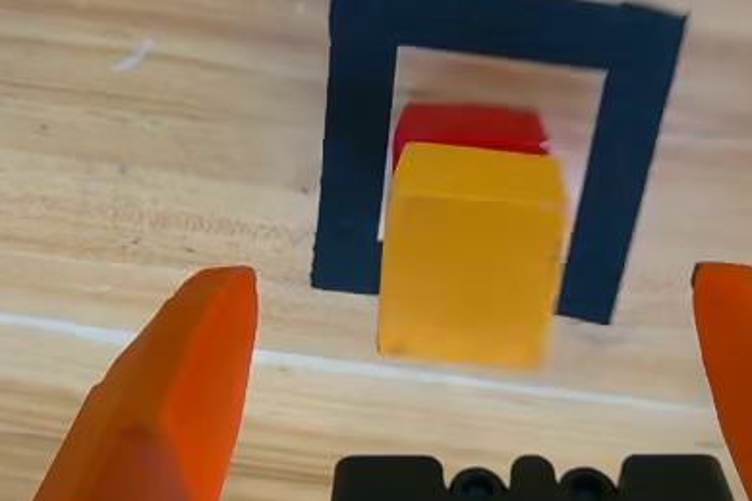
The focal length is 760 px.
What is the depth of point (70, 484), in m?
0.086
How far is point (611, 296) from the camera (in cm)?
25.2
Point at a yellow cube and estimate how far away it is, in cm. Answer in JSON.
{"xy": [474, 213], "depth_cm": 15.7}
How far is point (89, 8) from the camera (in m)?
0.222
